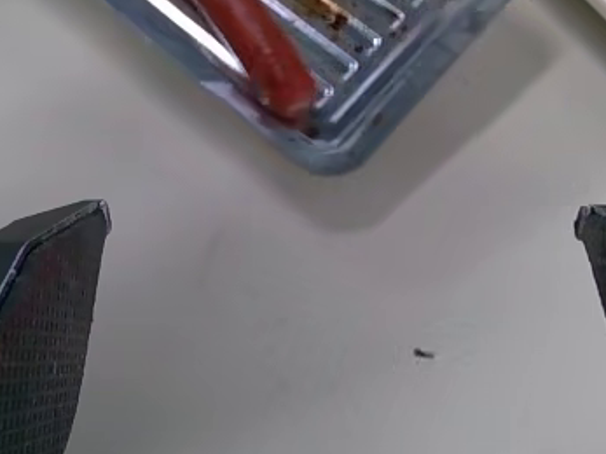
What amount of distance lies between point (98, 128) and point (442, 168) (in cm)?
11.8

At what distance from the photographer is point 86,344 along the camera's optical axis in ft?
0.293

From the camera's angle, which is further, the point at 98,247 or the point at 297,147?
the point at 297,147

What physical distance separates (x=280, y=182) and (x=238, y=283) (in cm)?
3.9

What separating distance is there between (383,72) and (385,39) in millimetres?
13

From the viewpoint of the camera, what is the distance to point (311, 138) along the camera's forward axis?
0.689 ft

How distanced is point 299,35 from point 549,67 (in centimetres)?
11.1

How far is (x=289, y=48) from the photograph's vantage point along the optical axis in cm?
19.8

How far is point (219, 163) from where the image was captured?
0.222m

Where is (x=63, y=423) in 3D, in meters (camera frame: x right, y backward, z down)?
(-0.028, -0.079, 0.023)

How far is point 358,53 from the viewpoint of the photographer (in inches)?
8.77

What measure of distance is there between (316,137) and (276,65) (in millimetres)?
27

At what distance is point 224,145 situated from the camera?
22.5 cm

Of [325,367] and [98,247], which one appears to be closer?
[98,247]

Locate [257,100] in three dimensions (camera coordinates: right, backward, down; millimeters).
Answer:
(-14, -207, -39)

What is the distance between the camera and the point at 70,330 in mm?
83

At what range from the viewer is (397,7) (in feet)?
0.747

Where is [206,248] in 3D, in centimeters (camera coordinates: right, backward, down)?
(-2.9, -20.6, 0.6)

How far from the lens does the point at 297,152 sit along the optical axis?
0.690ft

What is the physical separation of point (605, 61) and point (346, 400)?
0.175m
